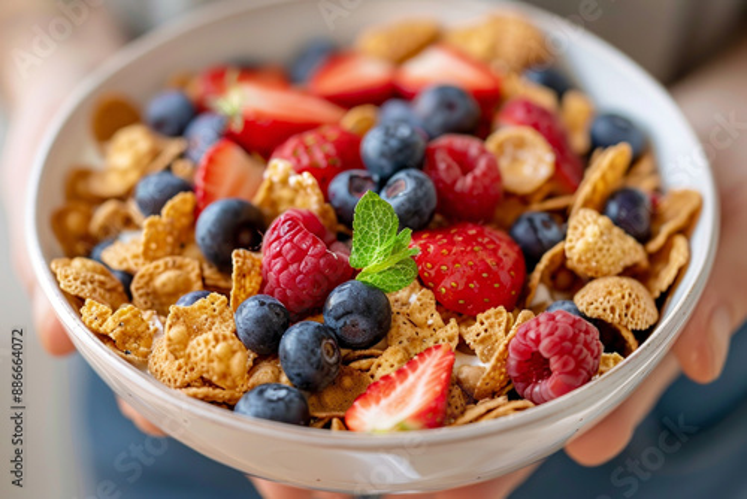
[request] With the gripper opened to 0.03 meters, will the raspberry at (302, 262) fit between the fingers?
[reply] Yep.
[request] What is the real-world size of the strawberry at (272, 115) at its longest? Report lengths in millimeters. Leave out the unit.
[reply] 34
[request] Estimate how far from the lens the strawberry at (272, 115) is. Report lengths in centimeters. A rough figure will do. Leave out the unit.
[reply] 32
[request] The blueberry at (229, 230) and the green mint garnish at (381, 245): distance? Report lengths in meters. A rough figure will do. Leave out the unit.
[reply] 0.04
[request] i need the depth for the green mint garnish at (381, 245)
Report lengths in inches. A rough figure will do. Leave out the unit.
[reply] 10
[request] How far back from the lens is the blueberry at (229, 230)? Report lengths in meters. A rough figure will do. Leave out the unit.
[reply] 0.28
